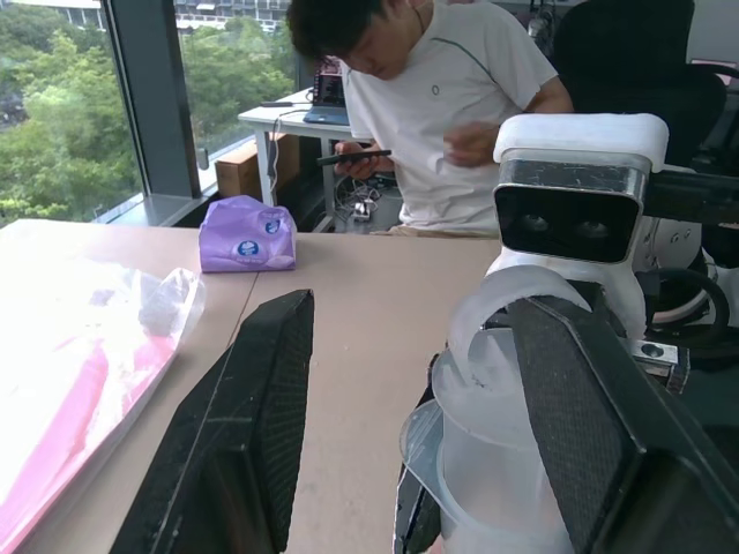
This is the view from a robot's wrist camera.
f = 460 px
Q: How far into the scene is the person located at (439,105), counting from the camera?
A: About 0.902m.
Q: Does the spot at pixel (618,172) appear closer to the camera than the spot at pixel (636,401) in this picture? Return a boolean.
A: False
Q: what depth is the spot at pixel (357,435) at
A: About 0.368m.
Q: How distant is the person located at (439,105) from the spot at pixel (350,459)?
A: About 0.743m.
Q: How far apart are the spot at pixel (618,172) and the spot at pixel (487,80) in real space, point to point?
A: About 0.855m.
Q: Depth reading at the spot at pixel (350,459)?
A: About 0.350m.
